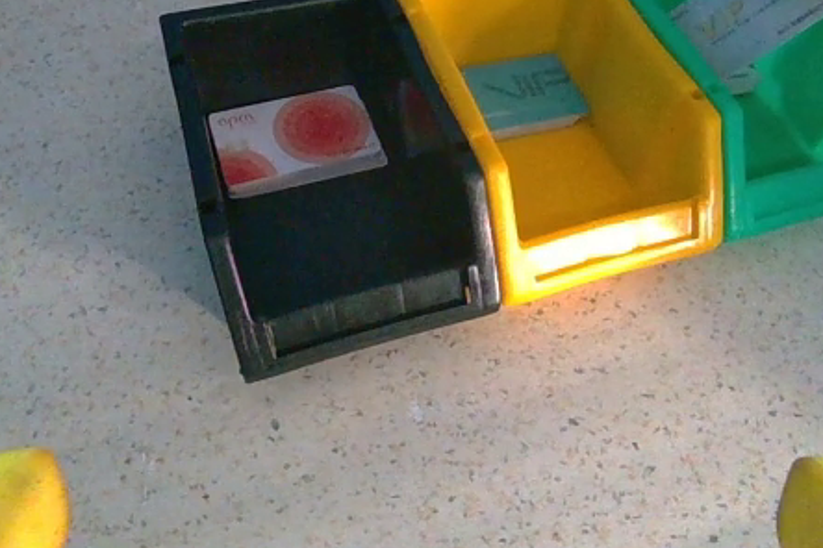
Q1. In a straight line, how far is the black bin at (358, 260) from the fingertips? Tell me briefly.
A1. Measured from the fingertips, the black bin at (358, 260) is 0.276 m away.

